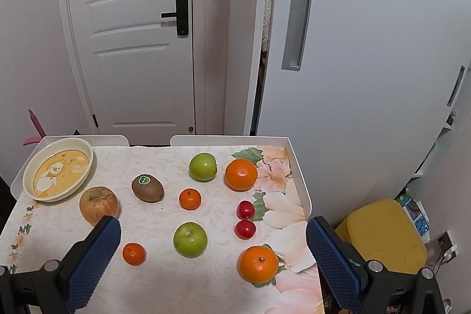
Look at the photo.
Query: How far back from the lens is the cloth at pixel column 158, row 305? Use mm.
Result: Estimated at 257 millimeters.
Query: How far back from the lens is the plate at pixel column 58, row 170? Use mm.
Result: Estimated at 435 millimeters.
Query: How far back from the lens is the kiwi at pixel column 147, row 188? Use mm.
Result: Estimated at 378 millimeters.
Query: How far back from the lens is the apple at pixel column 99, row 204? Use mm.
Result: Estimated at 317 millimeters.
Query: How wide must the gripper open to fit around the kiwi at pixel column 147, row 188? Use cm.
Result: Looks like 6.4 centimeters.
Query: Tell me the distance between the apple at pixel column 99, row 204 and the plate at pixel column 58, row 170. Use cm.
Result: It comes to 22.5 centimeters.
